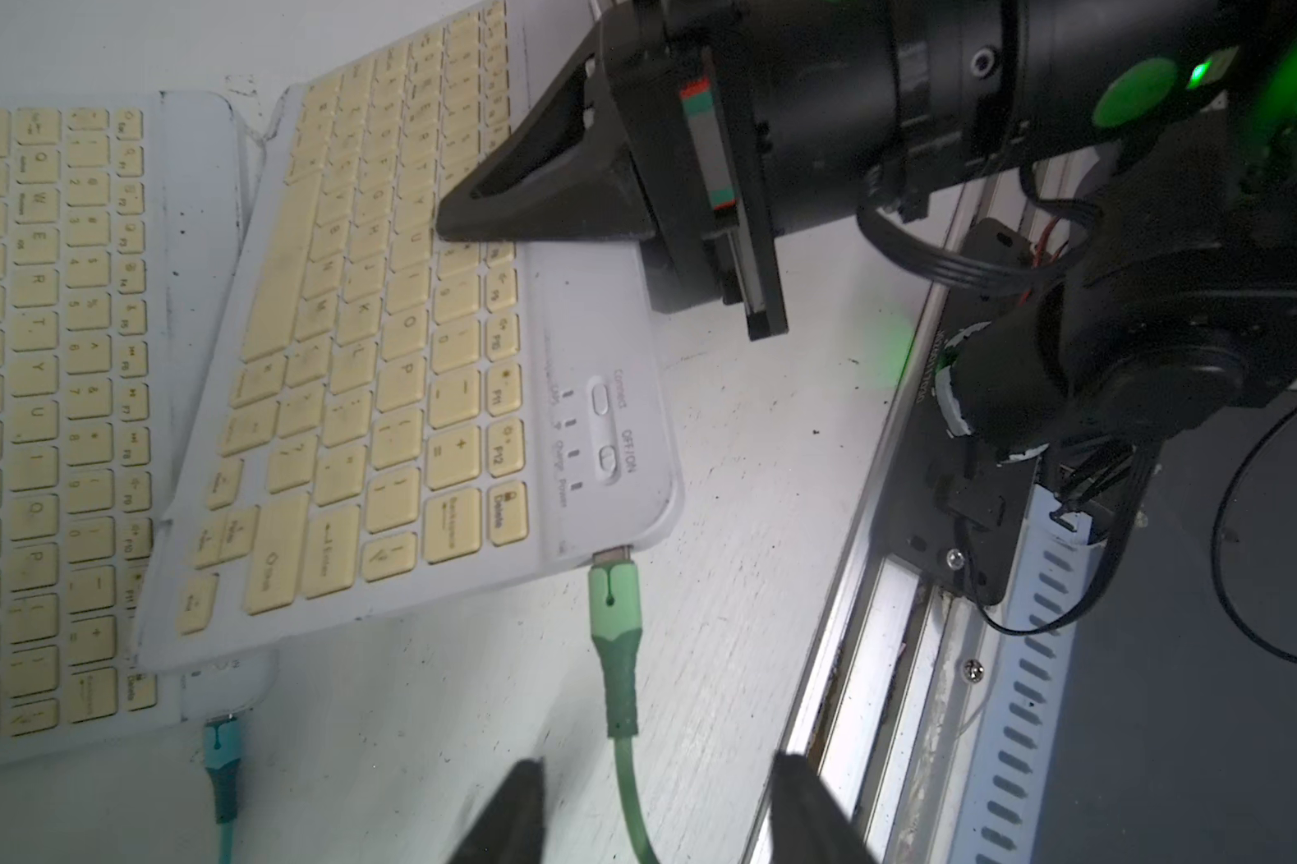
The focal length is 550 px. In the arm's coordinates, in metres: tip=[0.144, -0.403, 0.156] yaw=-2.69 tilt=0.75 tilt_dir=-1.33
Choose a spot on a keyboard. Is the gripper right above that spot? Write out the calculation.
Keyboard: pixel (30, 443)
Where the gripper would land: (600, 694)
Gap right in the image ~ -0.212 m
Gap up in the image ~ 0.088 m
Image right, in the arm's axes = (cos(yaw), sin(yaw)) = (cos(-2.69), sin(-2.69)) = (-0.900, -0.436)
Image up, in the arm's axes = (-sin(yaw), cos(yaw)) = (0.436, -0.900)
Move = gap right * image right + gap up * image up = -0.212 * (-0.900, -0.436) + 0.088 * (0.436, -0.900) = (0.229, 0.013) m
Target = tip + move = (0.144, -0.403) + (0.229, 0.013) = (0.373, -0.390) m
Length of the move = sqrt(0.229**2 + 0.013**2) = 0.229 m
Lined up (within 0.02 m)? 0.229 >= 0.02, so no
